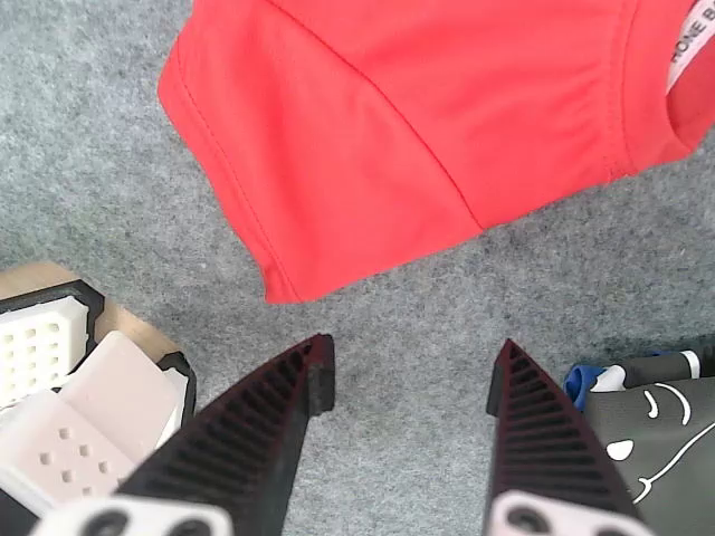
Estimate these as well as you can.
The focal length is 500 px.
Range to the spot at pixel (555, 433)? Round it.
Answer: 9 cm
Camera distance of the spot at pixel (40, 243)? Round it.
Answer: 22 cm
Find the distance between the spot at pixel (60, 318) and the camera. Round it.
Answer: 21 cm
